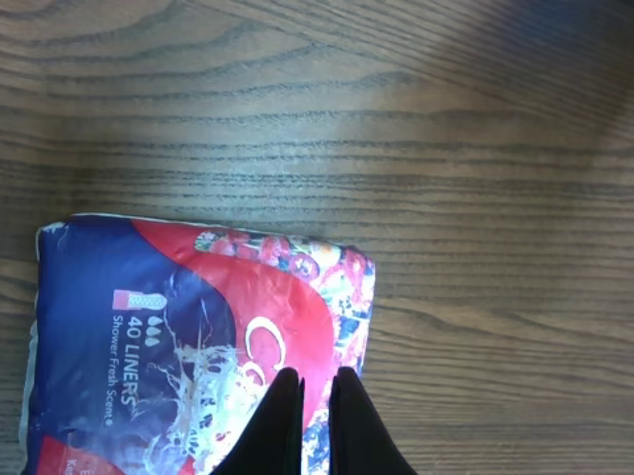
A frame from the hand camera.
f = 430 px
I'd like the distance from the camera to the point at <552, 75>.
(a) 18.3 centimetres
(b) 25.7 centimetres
(b) 25.7 centimetres
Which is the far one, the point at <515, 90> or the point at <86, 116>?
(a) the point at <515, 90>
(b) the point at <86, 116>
(a) the point at <515, 90>
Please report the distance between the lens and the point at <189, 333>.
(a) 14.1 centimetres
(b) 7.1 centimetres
(a) 14.1 centimetres
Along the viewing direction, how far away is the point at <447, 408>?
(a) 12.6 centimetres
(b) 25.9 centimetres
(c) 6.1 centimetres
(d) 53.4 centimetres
(b) 25.9 centimetres
